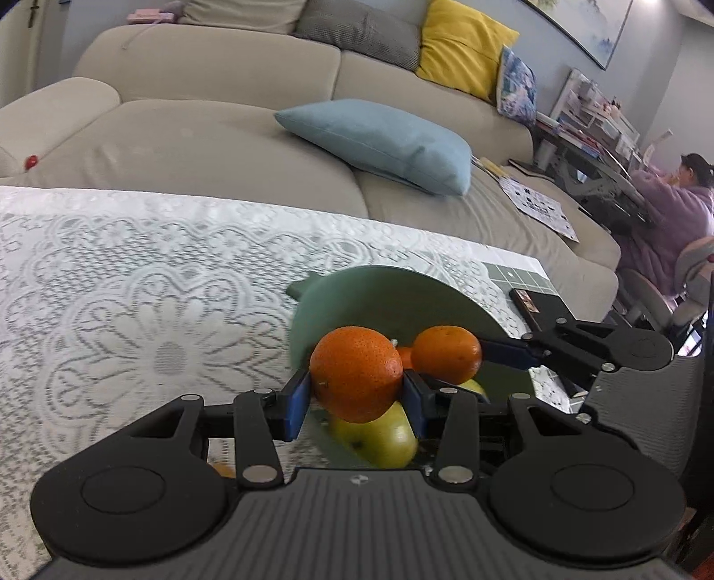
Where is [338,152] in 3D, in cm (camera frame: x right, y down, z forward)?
(-4.5, -31.8, 67.6)

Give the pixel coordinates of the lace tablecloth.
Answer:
[134, 285]

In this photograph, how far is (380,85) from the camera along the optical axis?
3.383 feet

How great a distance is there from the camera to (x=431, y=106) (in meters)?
1.109

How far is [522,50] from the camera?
1.116 m

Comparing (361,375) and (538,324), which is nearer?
(361,375)

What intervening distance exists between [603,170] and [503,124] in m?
0.483

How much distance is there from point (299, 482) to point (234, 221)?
1.346ft

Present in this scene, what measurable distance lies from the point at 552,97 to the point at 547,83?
8.8 centimetres

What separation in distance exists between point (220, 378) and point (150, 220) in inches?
9.89

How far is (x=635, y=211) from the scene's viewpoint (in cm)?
121.0

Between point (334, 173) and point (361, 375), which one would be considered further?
point (334, 173)

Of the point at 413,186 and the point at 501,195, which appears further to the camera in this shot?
the point at 501,195

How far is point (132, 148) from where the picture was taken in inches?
18.63

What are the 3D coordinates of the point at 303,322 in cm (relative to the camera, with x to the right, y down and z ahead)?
(-3.8, 1.6, 22.8)

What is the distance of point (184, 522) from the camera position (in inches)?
1.67

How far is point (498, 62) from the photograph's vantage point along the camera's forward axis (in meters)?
1.067

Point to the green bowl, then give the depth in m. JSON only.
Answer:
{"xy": [383, 294], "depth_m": 0.298}

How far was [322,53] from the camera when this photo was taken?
3.040 ft
